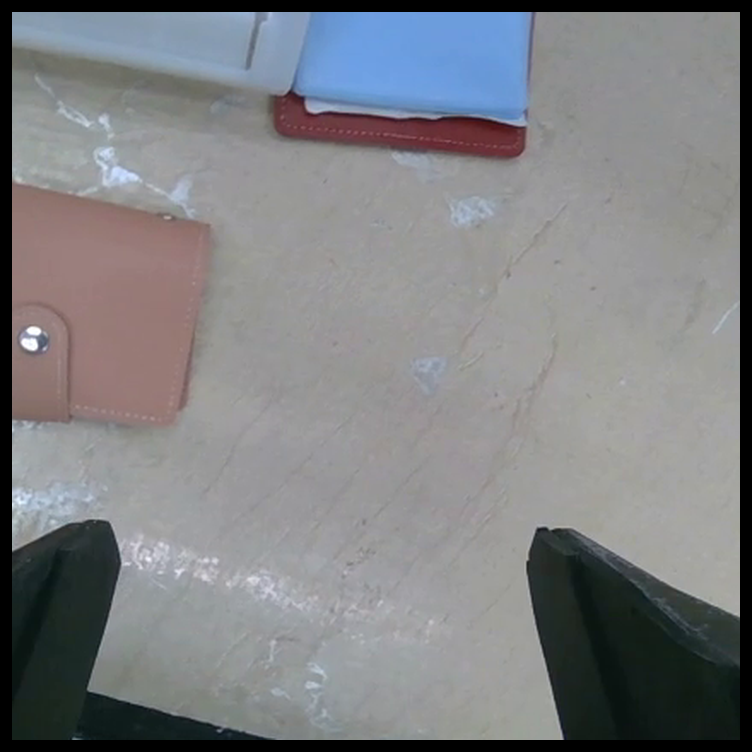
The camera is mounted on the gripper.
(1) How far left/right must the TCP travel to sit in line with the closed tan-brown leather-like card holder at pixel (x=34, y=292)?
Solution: 10.2 cm to the left.
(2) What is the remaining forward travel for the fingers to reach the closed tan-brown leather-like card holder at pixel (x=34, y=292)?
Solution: 11.6 cm.
